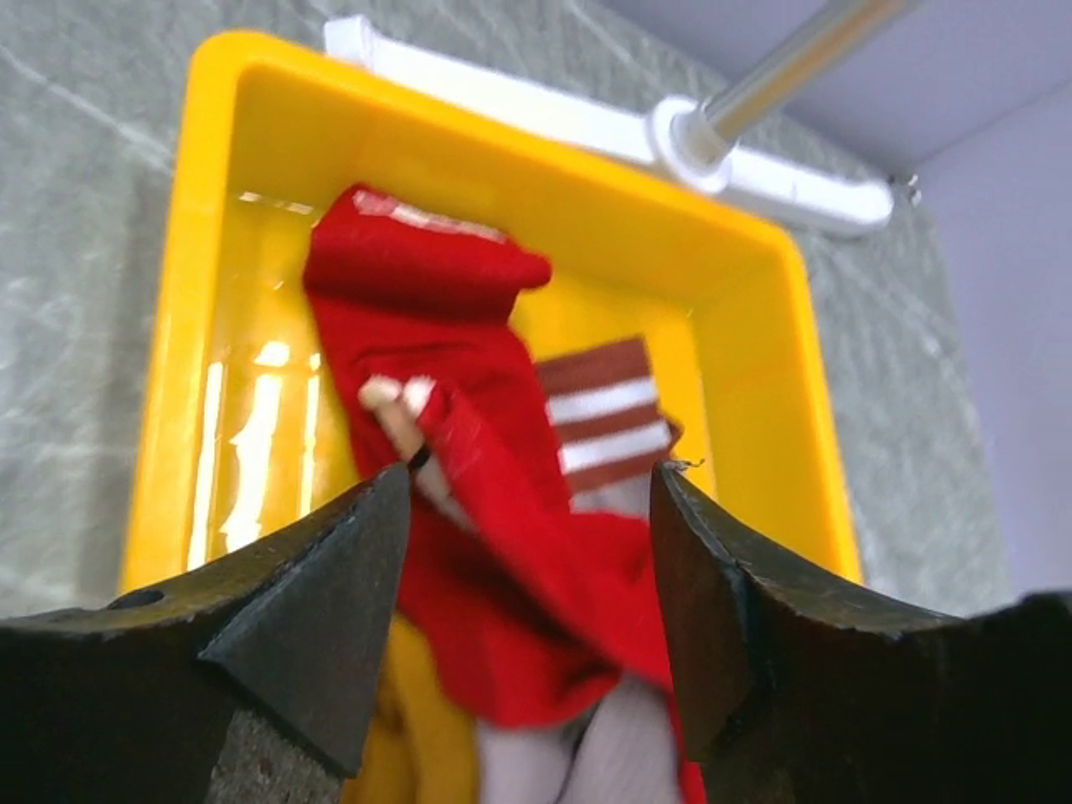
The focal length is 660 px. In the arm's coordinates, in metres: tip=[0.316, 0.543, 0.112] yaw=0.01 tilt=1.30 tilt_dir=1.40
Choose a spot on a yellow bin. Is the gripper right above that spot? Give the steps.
Yellow bin: pixel (754, 335)
Spot straight below the gripper: (459, 507)
Gap right in the picture ≈ 0.151 m
Gap up in the picture ≈ 0.100 m
Picture right, in the arm's axes = (cos(yaw), sin(yaw)) = (cos(0.01), sin(0.01)) = (1.000, 0.010)
Picture up, in the arm's axes = (-sin(yaw), cos(yaw)) = (-0.010, 1.000)
Move = gap right × picture right + gap up × picture up = 0.151 × (1.000, 0.010) + 0.100 × (-0.010, 1.000) = (0.150, 0.102) m
Goal = tip + move = (0.316, 0.543) + (0.150, 0.102) = (0.466, 0.645) m
Distance to move = √(0.150² + 0.102²) = 0.181 m
Lined up (within 0.02 m)? 0.181 ≥ 0.02, so no
